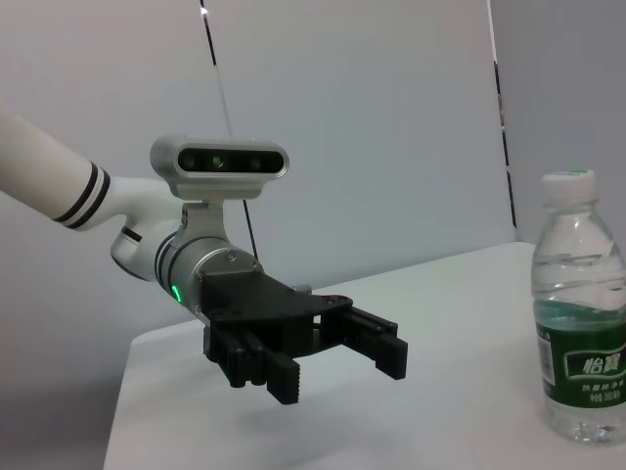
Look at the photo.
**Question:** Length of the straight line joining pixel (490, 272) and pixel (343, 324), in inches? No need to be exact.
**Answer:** 19 inches.

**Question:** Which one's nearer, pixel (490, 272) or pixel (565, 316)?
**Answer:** Pixel (565, 316).

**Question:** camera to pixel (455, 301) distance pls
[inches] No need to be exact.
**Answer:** 28 inches.

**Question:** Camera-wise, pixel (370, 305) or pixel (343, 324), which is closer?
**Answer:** Pixel (343, 324).

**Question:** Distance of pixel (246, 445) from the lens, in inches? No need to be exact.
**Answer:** 19 inches.

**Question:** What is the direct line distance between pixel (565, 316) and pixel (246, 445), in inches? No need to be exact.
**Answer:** 10 inches.

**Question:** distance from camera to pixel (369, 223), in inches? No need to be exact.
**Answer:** 35 inches.

